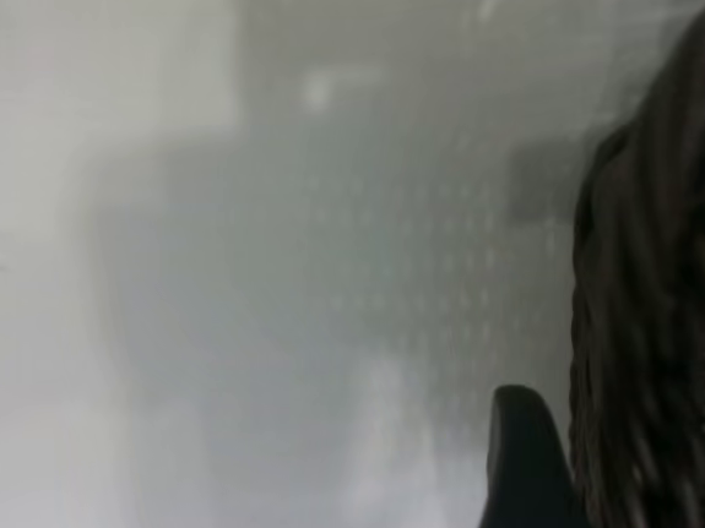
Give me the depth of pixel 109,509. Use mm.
233 millimetres.

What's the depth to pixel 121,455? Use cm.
22.8 centimetres.

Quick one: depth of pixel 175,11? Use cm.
19.0 centimetres.

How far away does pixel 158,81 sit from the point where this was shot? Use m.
0.195 metres.

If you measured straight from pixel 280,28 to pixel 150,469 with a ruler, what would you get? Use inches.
5.3 inches.

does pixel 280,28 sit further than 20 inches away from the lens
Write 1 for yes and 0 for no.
0

